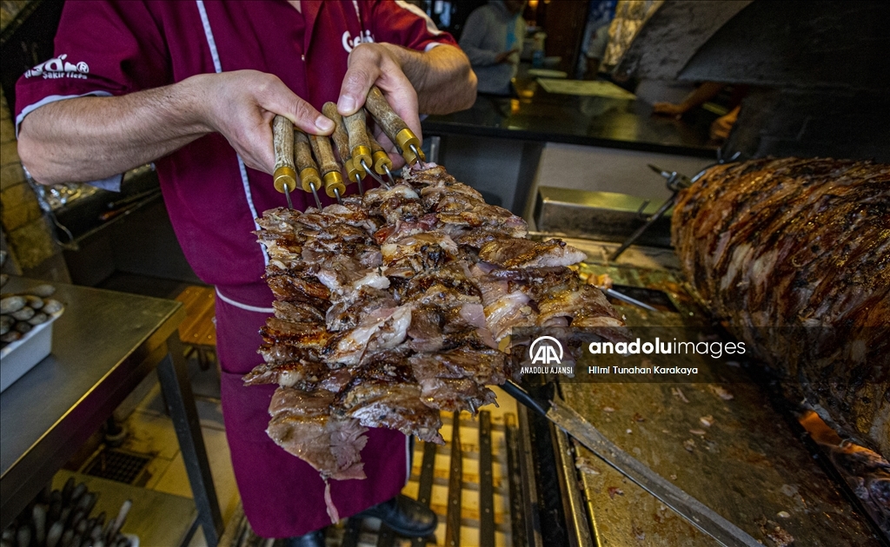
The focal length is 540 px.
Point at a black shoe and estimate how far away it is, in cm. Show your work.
Position in the image: (404, 516)
Edges: (361, 511), (437, 523)
Span in pixels = sqrt((437 - 361)^2 + (523 - 511)^2) = 77 px
Physical span: about 20.0 cm
Depth = focal length * physical span / span in pixels = 540 * 20.0 / 77 = 140.3 cm
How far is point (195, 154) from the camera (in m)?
1.083
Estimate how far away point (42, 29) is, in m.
1.552
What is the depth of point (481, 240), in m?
0.834
